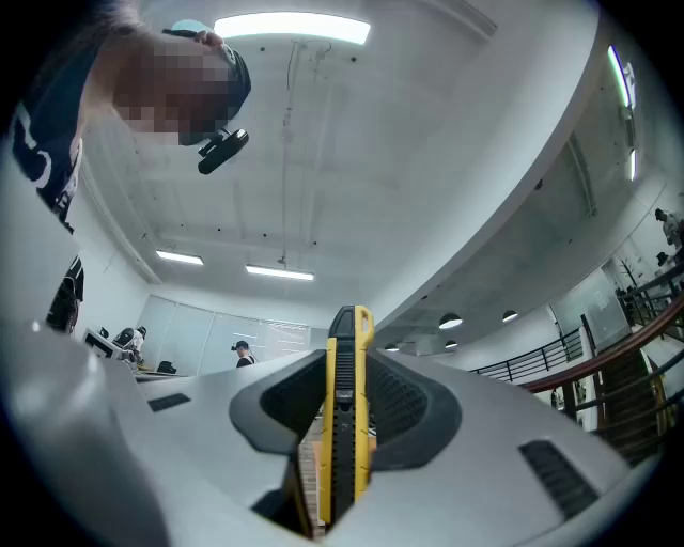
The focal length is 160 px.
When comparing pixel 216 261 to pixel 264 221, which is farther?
pixel 216 261

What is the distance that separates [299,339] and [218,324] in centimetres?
193.8

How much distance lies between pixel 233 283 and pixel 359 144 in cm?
418.3

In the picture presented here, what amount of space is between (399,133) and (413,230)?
4.809 ft

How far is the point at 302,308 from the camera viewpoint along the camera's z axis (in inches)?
151.97

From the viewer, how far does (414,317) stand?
6279 millimetres

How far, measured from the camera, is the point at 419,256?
1923 millimetres

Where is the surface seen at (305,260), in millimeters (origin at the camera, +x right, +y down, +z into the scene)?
(-966, -288, 3901)

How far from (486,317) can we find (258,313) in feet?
28.97

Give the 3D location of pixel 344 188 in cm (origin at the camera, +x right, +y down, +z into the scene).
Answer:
(0.4, -142.9, 259.0)

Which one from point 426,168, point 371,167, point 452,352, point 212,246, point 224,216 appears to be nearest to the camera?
point 426,168

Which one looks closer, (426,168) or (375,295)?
(426,168)

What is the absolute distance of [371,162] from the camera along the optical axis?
2.24 m

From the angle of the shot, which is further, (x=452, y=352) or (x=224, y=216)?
(x=452, y=352)

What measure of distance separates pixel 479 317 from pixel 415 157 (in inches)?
300.85

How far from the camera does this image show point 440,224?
1597mm

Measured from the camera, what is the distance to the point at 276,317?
3.56 meters

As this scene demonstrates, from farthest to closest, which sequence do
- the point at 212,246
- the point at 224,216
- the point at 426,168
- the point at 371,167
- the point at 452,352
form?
the point at 452,352 → the point at 212,246 → the point at 224,216 → the point at 371,167 → the point at 426,168

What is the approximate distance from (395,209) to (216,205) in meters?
3.62

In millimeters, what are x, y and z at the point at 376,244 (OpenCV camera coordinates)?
(704, -606, 3456)

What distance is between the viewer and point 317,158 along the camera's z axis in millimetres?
2182

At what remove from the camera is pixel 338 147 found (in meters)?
2.07

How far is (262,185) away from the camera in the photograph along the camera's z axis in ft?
8.21
